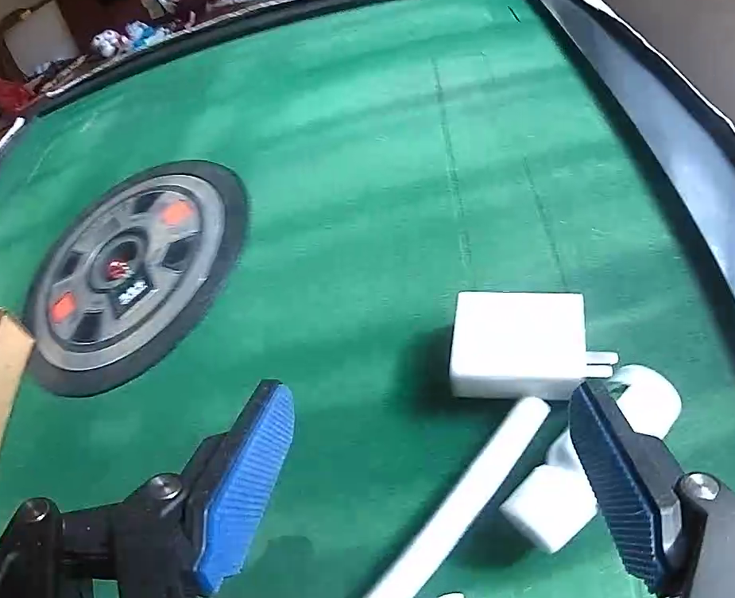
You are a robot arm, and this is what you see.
How far is point (x=246, y=53) located from point (x=33, y=281), in cm? Tell me briefly.
approx 36.5 cm
What's the range from the camera to point (x=675, y=441), in cm? Tell me briefly.
Somewhere near 18.0 cm.
How much distance lies between point (x=290, y=570) and point (x=326, y=246), point to point, in cm? Answer in a sentence.
My estimate is 19.1 cm.
Could you work out the distance between point (x=675, y=441) and point (x=248, y=120), in cm? Answer in a sentence.
I'd say 42.2 cm.
